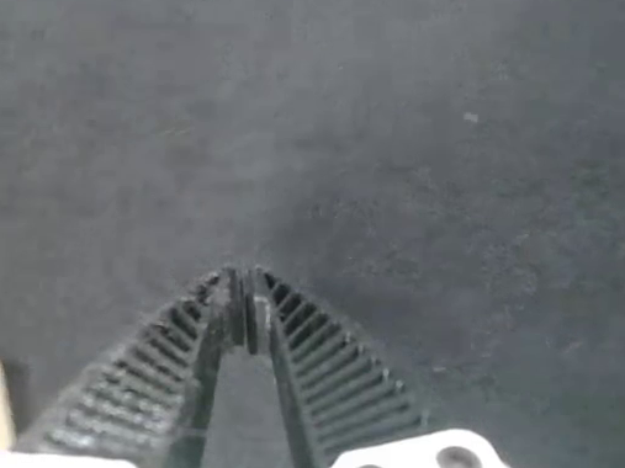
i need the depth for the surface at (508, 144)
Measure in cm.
Approximately 13.1 centimetres.
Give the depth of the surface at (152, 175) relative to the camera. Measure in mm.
I'd estimate 138 millimetres.
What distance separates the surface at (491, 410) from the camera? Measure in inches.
Somewhere near 5.4 inches.
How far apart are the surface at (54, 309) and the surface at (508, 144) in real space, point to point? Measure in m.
About 0.119 metres, straight-line.
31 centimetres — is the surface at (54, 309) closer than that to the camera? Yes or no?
yes
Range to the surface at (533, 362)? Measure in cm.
Estimated at 13.6 centimetres.
